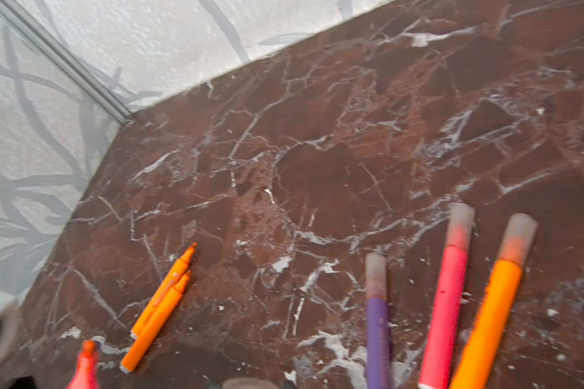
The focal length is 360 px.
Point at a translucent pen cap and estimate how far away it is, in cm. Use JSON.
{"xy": [522, 226], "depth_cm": 24.8}
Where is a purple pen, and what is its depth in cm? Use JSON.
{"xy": [378, 358], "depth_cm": 25.4}
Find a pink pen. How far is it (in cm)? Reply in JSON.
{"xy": [460, 219], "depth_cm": 27.3}
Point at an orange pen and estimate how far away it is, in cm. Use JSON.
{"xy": [482, 347], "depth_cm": 22.4}
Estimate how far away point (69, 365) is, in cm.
48.1
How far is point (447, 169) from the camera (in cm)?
31.6
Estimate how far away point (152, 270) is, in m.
0.488
